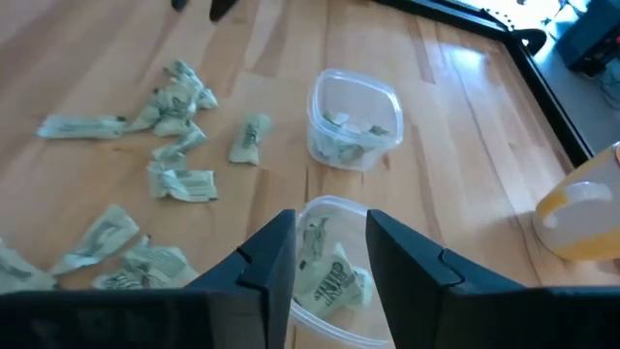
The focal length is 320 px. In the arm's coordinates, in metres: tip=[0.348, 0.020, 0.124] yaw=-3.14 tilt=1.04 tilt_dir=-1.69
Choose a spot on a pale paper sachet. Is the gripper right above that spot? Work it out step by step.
Pale paper sachet: pixel (112, 229)
Where the gripper would land: (283, 321)
Offset right in the picture ≈ -0.120 m
Offset up in the picture ≈ 0.046 m
Picture right, in the arm's axes = (cos(yaw), sin(yaw)) = (cos(-3.14), sin(-3.14)) = (-1.000, -0.002)
Picture up, in the arm's axes = (-sin(yaw), cos(yaw)) = (0.002, -1.000)
Move = offset right * picture right + offset up * picture up = -0.120 * (-1.000, -0.002) + 0.046 * (0.002, -1.000) = (0.120, -0.046) m
Target = tip + move = (0.348, 0.020) + (0.120, -0.046) = (0.468, -0.026) m
Length of the move = sqrt(0.120^2 + (-0.046)^2) = 0.129 m
Lined up (within 0.02 m)? 0.129 >= 0.02, so no
